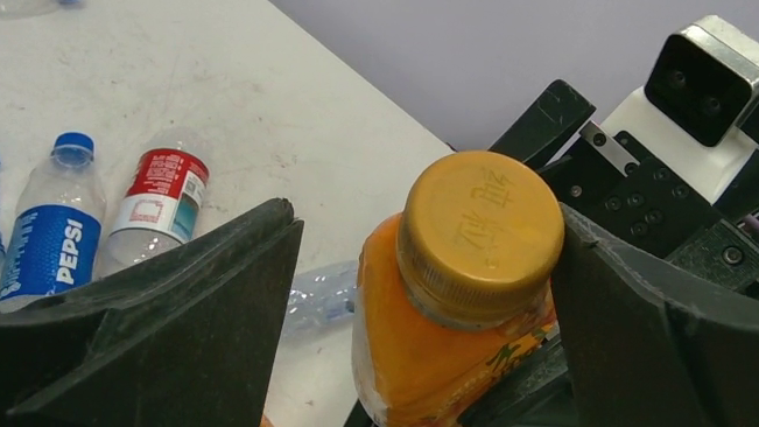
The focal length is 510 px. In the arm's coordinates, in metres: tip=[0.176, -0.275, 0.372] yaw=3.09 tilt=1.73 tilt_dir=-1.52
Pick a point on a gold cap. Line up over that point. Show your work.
Gold cap: at (483, 222)
Where the gripper would land: (396, 232)
Error right in the picture ~ 0.003 m
Error up in the picture ~ -0.023 m
Picture right, in the arm's axes = (cos(yaw), sin(yaw)) = (cos(3.09), sin(3.09)) = (-0.999, 0.052)
Picture up, in the arm's axes = (-sin(yaw), cos(yaw)) = (-0.052, -0.999)
Move = error right * picture right + error up * picture up = 0.003 * (-0.999, 0.052) + (-0.023) * (-0.052, -0.999) = (-0.002, 0.023) m
New position = tip + move = (0.176, -0.275) + (-0.002, 0.023) = (0.174, -0.252) m
Distance to move = sqrt((-0.002)**2 + 0.023**2) = 0.023 m
Lined up to begin with (within 0.02 m)? 0.023 >= 0.02, so no
